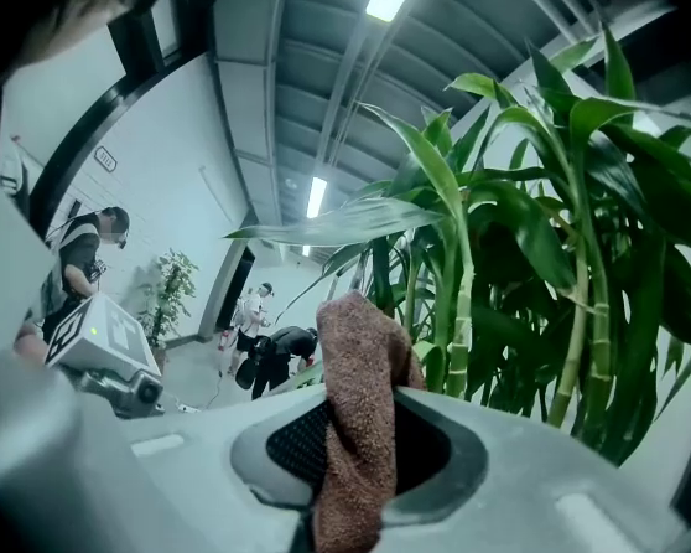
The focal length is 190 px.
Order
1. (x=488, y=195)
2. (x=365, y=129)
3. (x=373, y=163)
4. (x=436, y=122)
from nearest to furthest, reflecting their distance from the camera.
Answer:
(x=488, y=195) < (x=436, y=122) < (x=365, y=129) < (x=373, y=163)

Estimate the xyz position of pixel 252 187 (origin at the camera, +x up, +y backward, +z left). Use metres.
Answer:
(1.523, -2.953, 1.609)

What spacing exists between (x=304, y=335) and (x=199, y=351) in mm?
2961

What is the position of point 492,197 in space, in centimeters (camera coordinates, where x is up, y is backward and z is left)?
(7.7, -13.9, -13.4)

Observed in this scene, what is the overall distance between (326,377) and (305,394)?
1.7cm

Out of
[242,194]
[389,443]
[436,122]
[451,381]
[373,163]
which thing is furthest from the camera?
[242,194]

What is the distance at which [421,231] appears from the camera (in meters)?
0.247

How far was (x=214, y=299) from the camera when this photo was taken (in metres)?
3.672

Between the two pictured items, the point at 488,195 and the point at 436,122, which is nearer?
the point at 488,195

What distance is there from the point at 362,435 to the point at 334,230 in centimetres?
14.9

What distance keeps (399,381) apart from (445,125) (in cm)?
41.3

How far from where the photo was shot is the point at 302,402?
0.073 metres

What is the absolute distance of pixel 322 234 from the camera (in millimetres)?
162

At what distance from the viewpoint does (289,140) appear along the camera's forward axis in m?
2.239

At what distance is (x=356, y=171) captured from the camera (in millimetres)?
2456

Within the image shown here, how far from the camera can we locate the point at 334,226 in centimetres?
16.7

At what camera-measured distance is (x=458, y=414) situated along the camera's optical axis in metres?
0.054

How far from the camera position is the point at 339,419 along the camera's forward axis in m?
0.069

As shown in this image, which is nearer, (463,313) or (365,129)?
(463,313)

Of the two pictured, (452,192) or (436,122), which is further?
(436,122)

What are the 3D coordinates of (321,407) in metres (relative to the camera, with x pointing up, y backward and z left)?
(-0.057, -0.071, 0.012)

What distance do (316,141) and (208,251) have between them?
261.8cm

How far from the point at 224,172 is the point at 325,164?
1.710 metres
